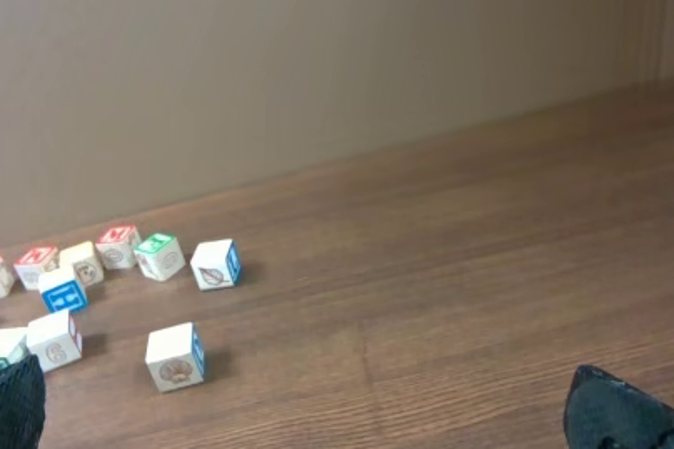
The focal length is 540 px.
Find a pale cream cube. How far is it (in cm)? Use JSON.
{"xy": [55, 344], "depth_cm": 39.7}
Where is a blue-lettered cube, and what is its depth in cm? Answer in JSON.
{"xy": [216, 259], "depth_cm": 44.4}
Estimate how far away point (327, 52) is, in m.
0.59
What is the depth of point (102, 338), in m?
0.43
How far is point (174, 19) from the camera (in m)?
0.55
